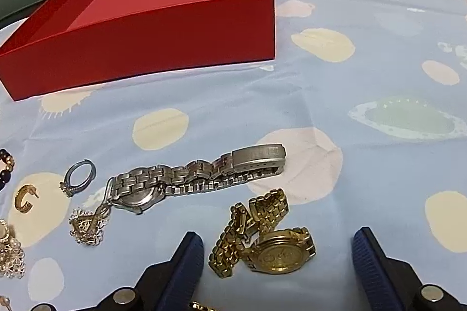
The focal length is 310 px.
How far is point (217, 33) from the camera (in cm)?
18.2
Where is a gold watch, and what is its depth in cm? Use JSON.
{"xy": [271, 244], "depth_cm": 11.1}
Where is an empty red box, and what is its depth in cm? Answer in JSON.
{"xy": [137, 31], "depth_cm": 17.2}
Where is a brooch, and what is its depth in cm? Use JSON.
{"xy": [90, 224], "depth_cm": 12.9}
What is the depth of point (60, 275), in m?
0.11
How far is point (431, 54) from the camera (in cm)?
20.9
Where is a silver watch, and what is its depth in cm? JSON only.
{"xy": [186, 180], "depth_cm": 14.3}
